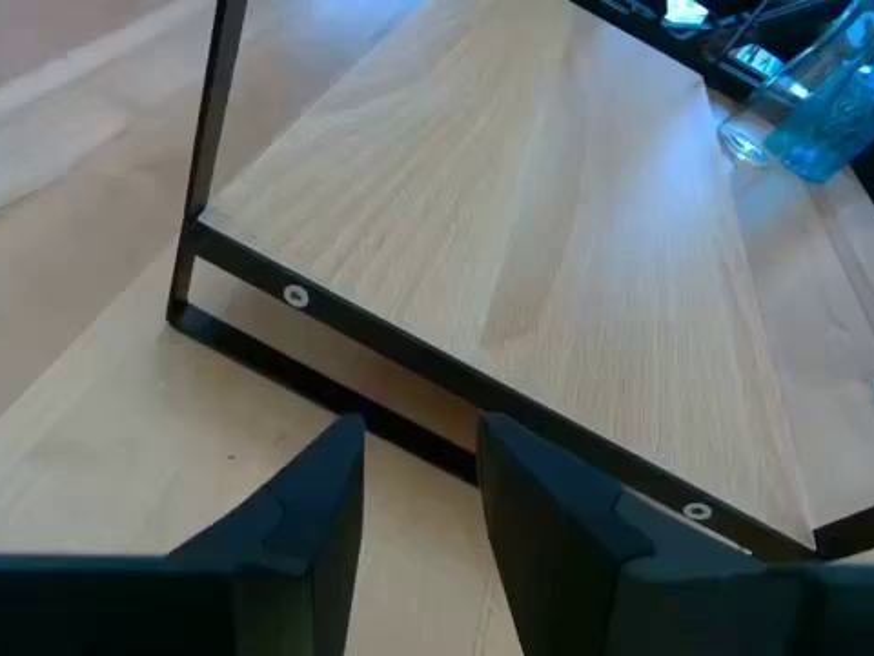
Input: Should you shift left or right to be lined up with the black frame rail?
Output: Right.
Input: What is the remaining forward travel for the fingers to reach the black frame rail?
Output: Approx. 1.3 inches.
